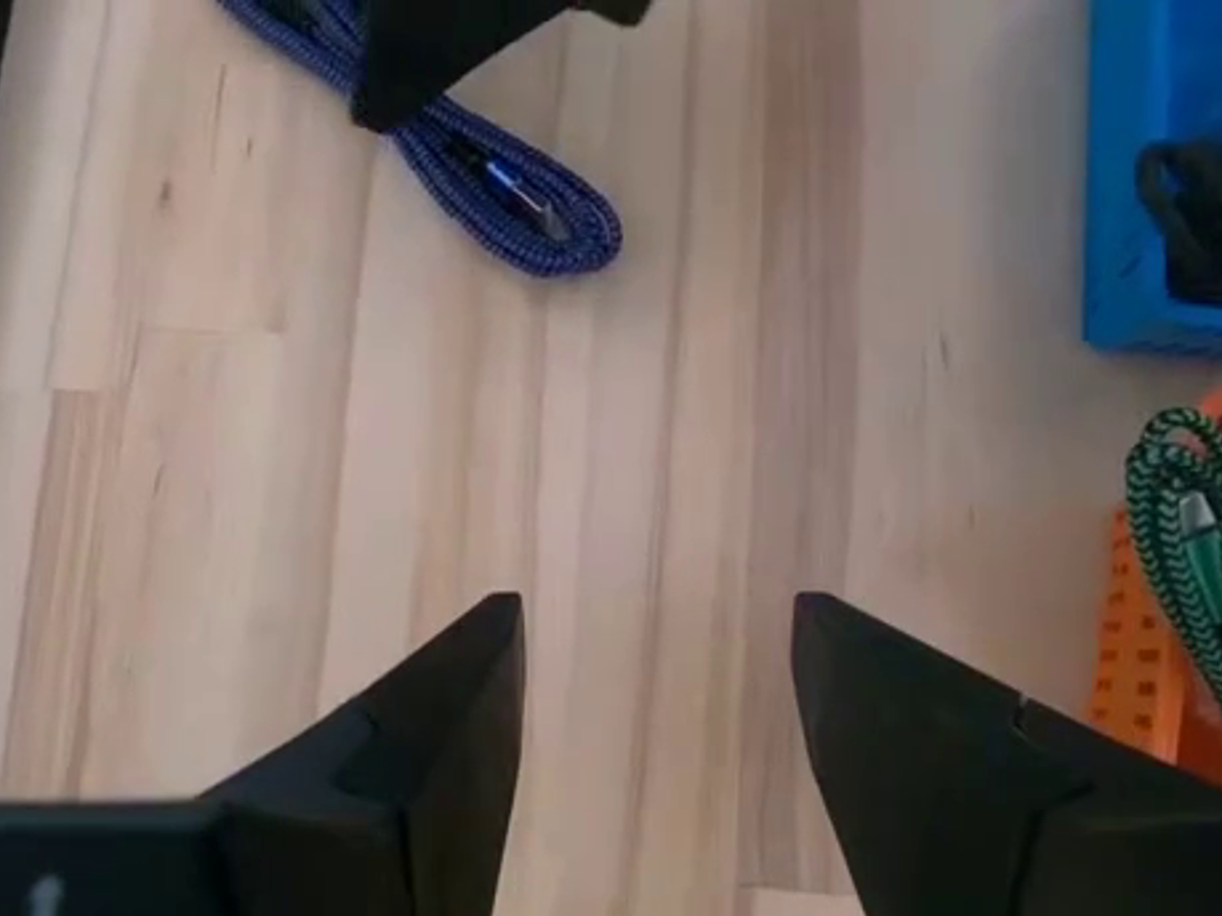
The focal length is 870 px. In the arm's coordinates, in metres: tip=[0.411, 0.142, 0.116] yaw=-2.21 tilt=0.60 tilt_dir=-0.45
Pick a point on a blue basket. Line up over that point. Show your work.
Blue basket: at (1156, 38)
Where the gripper would land: (689, 668)
Gap right in the image ≈ 0.107 m
Gap up in the image ≈ 0.132 m
Image right, in the arm's axes = (cos(yaw), sin(yaw)) = (cos(-2.21), sin(-2.21)) = (-0.597, -0.803)
Image up, in the arm's axes = (-sin(yaw), cos(yaw)) = (0.803, -0.597)
Move = gap right × image right + gap up × image up = 0.107 × (-0.597, -0.803) + 0.132 × (0.803, -0.597) = (0.042, -0.165) m
Target = tip + move = (0.411, 0.142) + (0.042, -0.165) = (0.453, -0.023) m
Length of the move = √(0.042² + (-0.165)²) = 0.170 m
Lined up already (within 0.02 m)? 0.170 ≥ 0.02, so no
